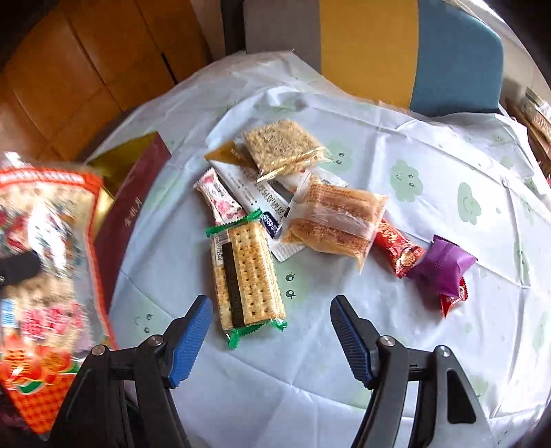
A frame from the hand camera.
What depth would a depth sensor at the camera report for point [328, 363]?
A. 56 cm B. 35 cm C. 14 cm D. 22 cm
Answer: C. 14 cm
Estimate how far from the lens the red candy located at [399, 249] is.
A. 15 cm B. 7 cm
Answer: A. 15 cm
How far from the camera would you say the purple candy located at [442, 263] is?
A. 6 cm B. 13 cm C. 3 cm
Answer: B. 13 cm
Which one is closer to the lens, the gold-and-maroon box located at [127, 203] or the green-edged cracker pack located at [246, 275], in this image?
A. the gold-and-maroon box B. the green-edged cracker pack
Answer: B. the green-edged cracker pack
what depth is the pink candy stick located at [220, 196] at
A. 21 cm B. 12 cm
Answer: A. 21 cm
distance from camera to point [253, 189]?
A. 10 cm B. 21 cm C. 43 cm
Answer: B. 21 cm
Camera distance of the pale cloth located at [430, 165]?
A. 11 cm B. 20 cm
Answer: B. 20 cm
